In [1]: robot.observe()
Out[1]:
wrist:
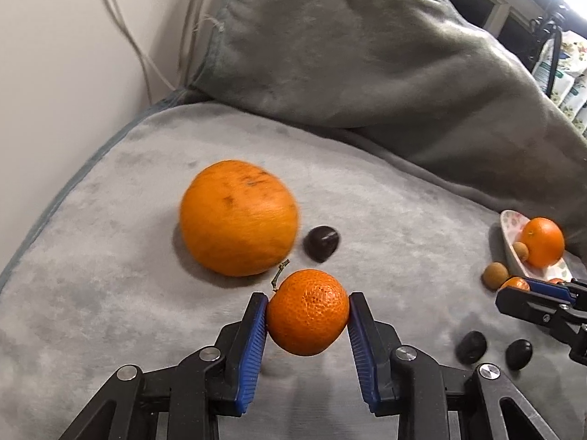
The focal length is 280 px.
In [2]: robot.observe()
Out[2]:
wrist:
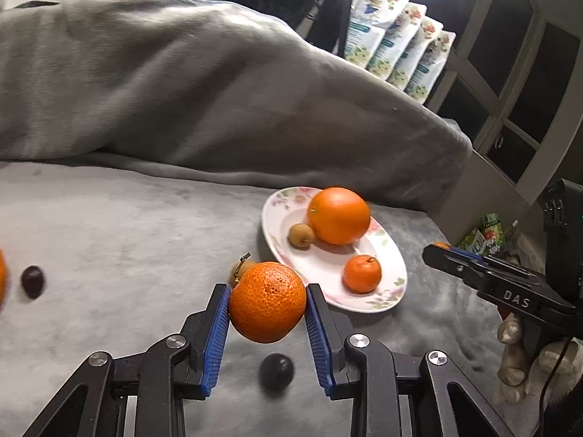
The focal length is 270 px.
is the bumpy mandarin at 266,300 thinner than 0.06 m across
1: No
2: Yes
2
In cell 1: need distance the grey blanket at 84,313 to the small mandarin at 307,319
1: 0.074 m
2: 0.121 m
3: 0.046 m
2
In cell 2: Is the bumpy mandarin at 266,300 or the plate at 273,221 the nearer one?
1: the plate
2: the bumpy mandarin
2
